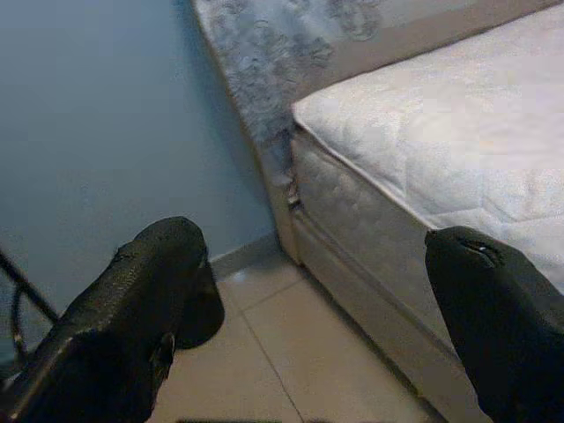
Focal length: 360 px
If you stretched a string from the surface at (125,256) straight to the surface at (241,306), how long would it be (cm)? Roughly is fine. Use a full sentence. The direct distance between the surface at (125,256) and the surface at (241,306) works out to 102 cm.
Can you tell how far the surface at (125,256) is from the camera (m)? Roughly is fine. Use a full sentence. From the viewpoint of this photo, the surface at (125,256) is 0.07 m away.
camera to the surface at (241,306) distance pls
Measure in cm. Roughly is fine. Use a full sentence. Along the camera's viewing axis, the surface at (241,306) is 105 cm out.
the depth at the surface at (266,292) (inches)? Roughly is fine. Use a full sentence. The z-distance from the camera to the surface at (266,292) is 43 in.
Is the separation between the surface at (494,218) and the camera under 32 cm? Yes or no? No
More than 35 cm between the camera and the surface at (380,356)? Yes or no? Yes
